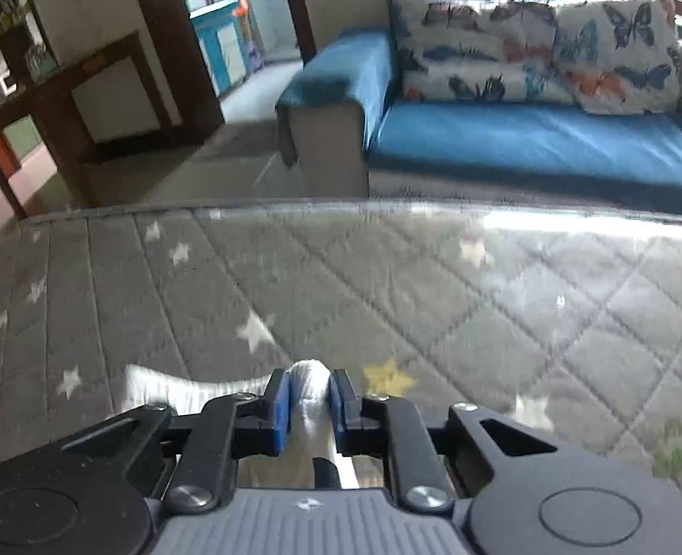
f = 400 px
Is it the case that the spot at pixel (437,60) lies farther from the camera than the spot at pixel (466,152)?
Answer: yes
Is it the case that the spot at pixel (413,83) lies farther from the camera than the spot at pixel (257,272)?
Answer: yes
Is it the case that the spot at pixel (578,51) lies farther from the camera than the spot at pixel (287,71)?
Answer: no
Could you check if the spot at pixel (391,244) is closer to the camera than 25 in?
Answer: yes
